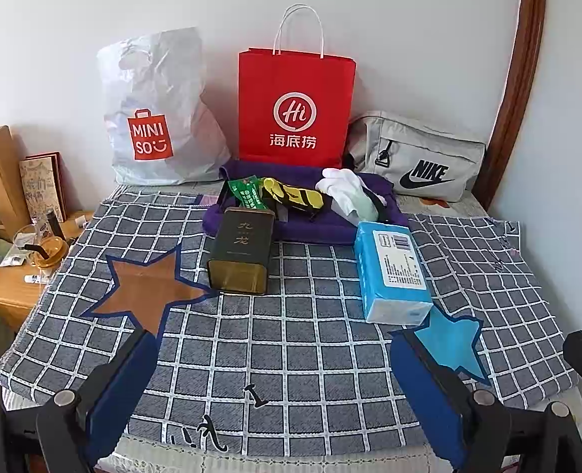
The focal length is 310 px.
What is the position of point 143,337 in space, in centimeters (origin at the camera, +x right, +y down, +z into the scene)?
(-5.2, 3.5, 9.5)

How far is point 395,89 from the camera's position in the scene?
0.67 meters

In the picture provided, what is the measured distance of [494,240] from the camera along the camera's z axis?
0.59 metres

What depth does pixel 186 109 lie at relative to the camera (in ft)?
1.61

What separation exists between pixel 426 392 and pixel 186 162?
0.58 meters

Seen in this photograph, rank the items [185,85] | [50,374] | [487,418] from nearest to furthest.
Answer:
[487,418] → [50,374] → [185,85]

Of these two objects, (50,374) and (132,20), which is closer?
(50,374)

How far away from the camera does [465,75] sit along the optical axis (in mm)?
639

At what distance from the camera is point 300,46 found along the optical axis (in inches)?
23.44

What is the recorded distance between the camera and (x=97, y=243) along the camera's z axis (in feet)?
1.49

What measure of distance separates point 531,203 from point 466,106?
12.41 inches

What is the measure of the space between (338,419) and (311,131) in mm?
525

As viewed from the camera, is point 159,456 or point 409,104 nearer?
point 159,456

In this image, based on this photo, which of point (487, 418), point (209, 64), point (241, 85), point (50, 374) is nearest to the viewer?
point (487, 418)

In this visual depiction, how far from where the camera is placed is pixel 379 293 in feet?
1.22

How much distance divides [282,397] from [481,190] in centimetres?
85.7

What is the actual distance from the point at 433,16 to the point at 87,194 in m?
1.08

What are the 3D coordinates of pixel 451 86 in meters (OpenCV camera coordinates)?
(0.425, -0.395, 0.659)

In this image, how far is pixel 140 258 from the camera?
0.44 m

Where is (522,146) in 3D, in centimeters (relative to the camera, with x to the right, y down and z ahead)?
(65.1, -25.8, 65.6)

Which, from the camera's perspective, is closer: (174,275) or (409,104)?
(174,275)

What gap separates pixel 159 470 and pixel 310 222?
0.45 meters

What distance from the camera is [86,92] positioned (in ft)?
1.97
